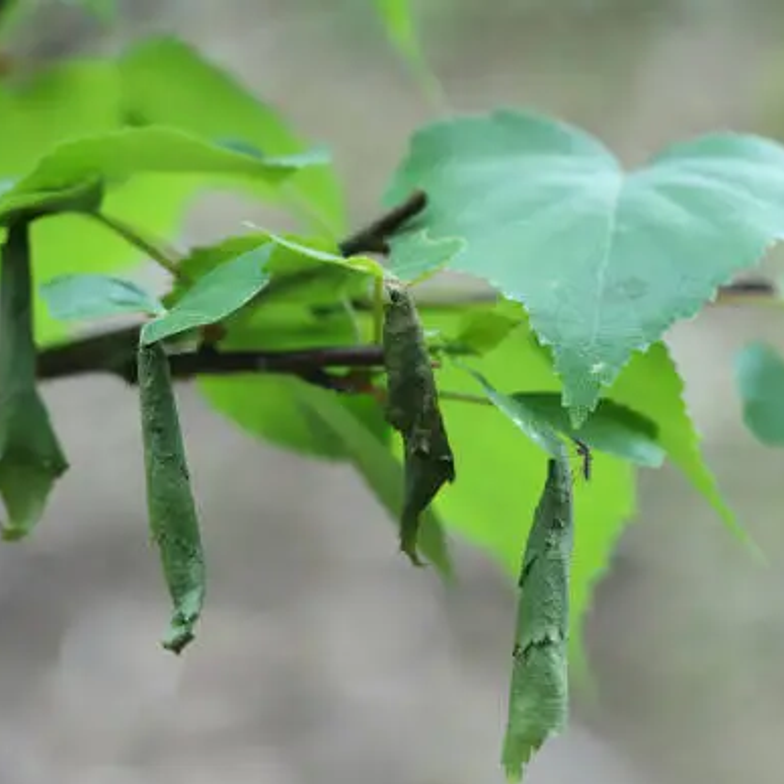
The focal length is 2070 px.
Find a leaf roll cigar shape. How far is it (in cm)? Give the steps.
Location: (541, 629)
Endpoints: (521, 778), (562, 454)
Span in the image = √((562 - 521)² + (778 - 454)²) = 327 px
Physical span ≈ 3.2 cm
Depth = focal length × physical span / span in the image = 2070 × 3.2 / 327 = 20.3 cm
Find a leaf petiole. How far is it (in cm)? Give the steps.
Location: (142, 244)
Endpoints: (82, 213), (185, 276)
Span in the image = √((185 - 82)² + (276 - 213)²) = 121 px
Physical span ≈ 1.4 cm
Depth = focal length × physical span / span in the image = 2070 × 1.4 / 121 = 24.0 cm
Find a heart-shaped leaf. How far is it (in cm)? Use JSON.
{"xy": [608, 225], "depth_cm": 21.5}
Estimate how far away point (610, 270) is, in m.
0.207
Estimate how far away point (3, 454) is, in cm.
23.4
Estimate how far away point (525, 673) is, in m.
0.200
